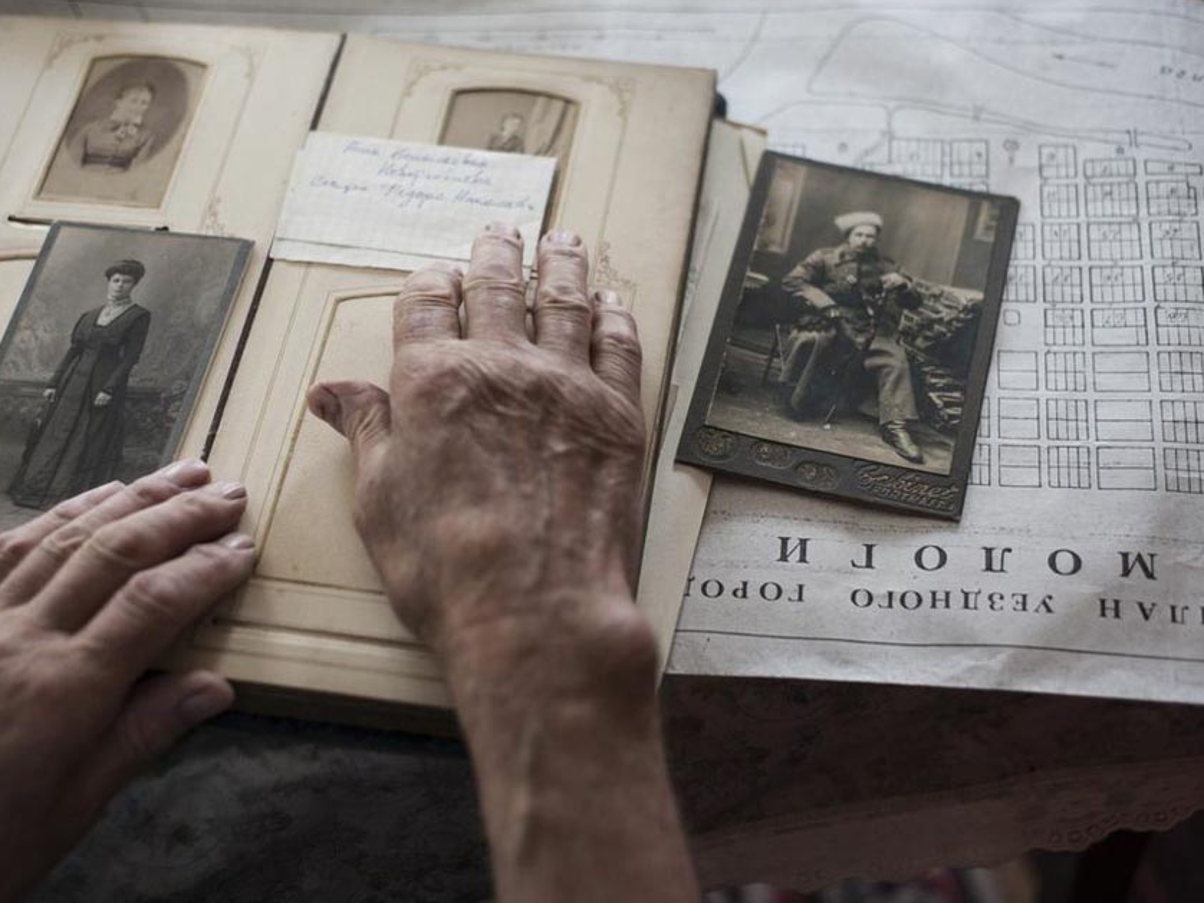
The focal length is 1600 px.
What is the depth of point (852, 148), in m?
0.771
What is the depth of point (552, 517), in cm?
58.3
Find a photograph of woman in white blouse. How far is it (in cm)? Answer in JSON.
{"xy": [124, 132], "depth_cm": 73.3}
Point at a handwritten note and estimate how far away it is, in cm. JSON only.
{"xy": [404, 201], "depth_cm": 70.7}
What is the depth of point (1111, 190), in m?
0.735
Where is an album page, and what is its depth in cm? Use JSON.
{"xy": [352, 329], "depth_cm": 67.3}
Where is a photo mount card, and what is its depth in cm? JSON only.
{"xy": [855, 336], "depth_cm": 69.2}
